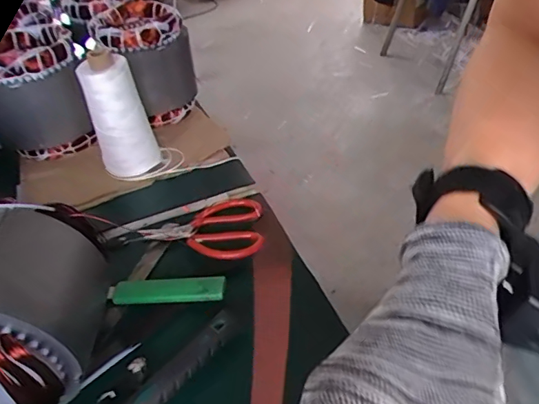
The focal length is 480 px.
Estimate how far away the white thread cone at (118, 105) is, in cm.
61.6
